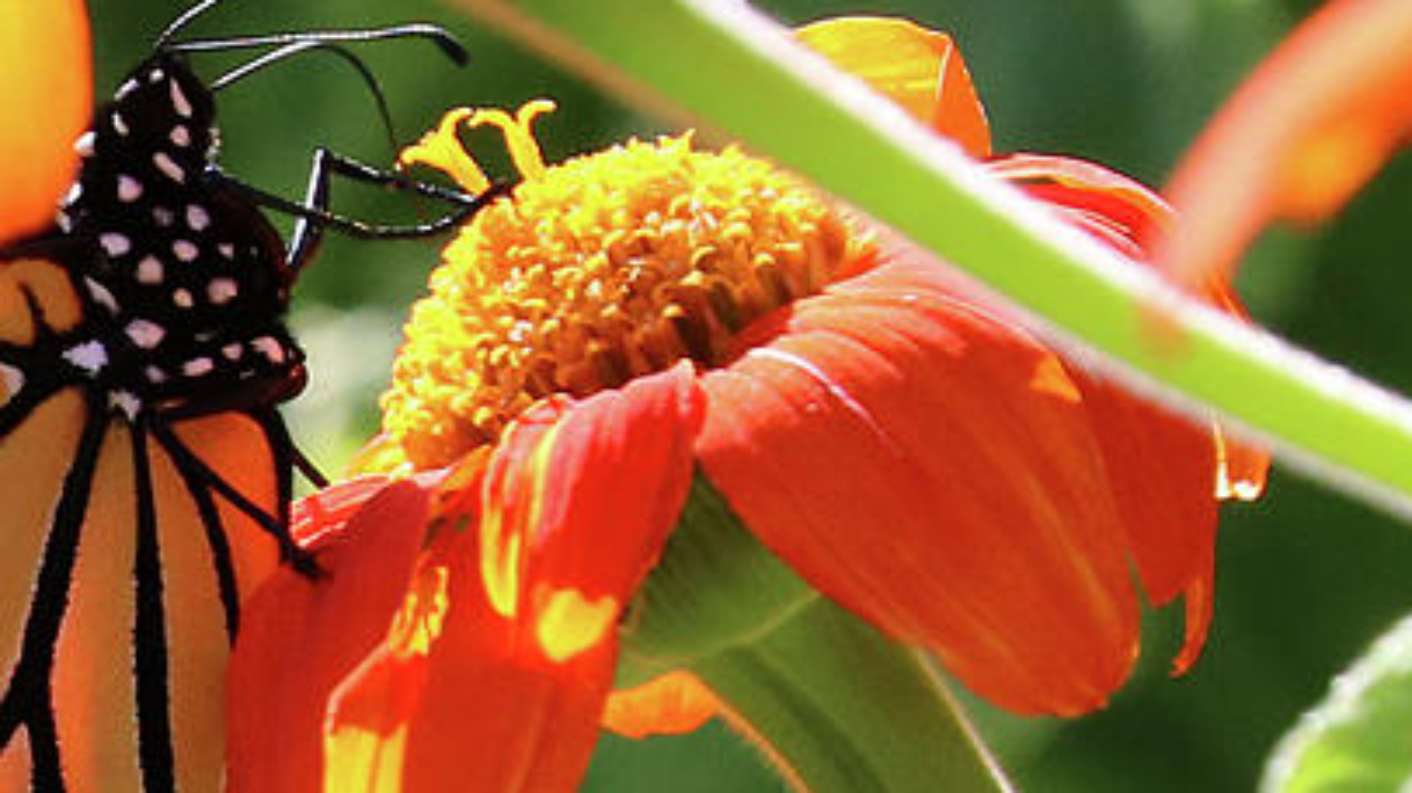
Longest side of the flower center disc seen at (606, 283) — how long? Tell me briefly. Best guess, 1.7cm.
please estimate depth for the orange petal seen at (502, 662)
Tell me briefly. Depth: 21.3cm.
